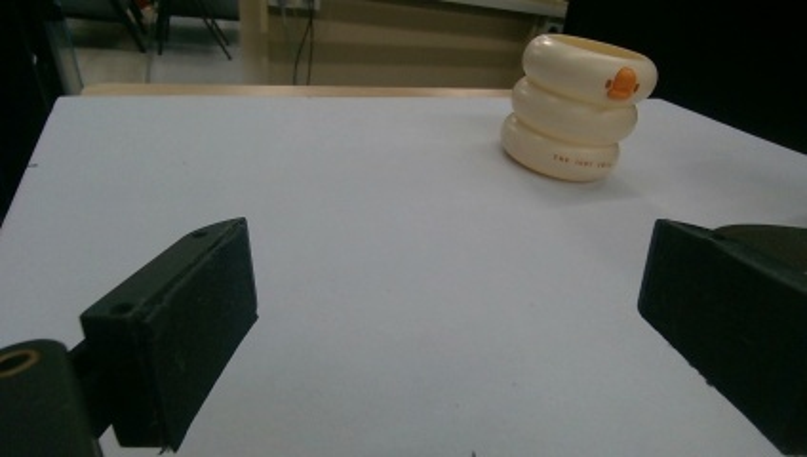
Any idea how wide the cream ribbed holder is in inches? Reply in plain English.

Maybe 3.9 inches.

The cream ribbed holder is how far from the camera in inches? Reply in plain English.

Around 11.8 inches.

